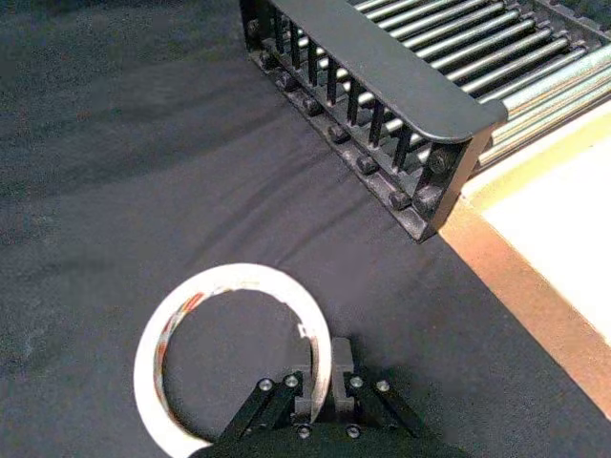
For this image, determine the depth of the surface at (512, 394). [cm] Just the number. 17
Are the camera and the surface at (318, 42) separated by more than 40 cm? no
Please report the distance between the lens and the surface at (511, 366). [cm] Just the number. 18
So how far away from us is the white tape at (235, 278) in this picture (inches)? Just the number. 8
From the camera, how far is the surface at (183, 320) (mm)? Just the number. 196
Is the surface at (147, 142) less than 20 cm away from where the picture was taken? no
